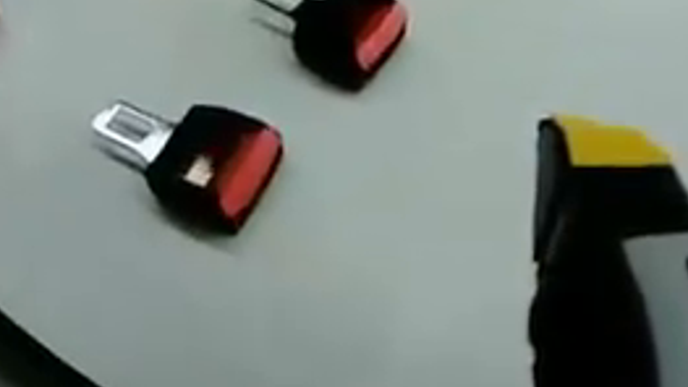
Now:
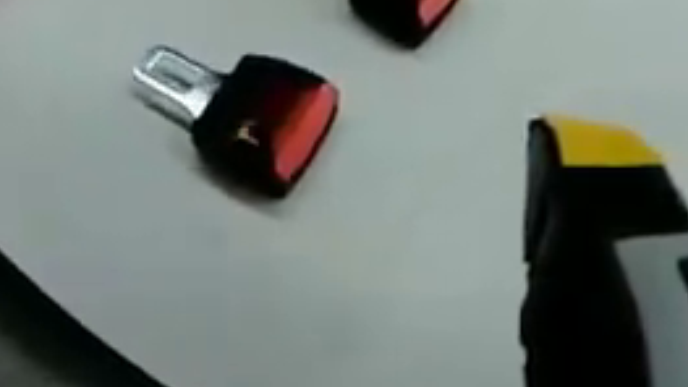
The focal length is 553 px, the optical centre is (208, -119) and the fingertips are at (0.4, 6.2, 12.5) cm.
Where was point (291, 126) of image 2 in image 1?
[235, 169]
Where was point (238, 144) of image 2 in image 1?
[185, 186]
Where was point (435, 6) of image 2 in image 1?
[374, 51]
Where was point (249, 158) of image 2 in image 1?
[198, 199]
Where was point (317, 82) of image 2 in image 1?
[259, 127]
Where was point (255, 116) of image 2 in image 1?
[201, 160]
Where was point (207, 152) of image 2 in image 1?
[162, 195]
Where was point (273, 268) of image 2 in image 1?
[228, 297]
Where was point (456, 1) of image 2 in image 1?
[397, 44]
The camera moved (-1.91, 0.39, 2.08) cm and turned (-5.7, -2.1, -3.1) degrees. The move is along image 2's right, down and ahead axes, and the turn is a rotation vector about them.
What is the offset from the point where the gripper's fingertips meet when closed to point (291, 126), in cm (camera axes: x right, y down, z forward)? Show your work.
Match in image 1: (235, 169)
Lens distortion: too large to triangulate
Depth ≈ 19.6 cm
Right of the camera ≈ 3.2 cm
Down from the camera ≈ 9.4 cm
Offset = (right, down, depth) − fingertips = (3.2, 9.4, 19.6) − (0.4, 6.2, 12.5) = (2.8, 3.2, 7.1) cm
Between the fingers? no
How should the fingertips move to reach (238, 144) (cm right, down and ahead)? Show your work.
Match in image 1: (185, 186)
Lens distortion: too large to triangulate
Depth ≈ 19.6 cm
Right of the camera ≈ 1.1 cm
Down from the camera ≈ 10.1 cm
Offset = (right, down, depth) − fingertips = (1.1, 10.1, 19.6) − (0.4, 6.2, 12.5) = (0.7, 3.9, 7.1) cm
Between the fingers? no
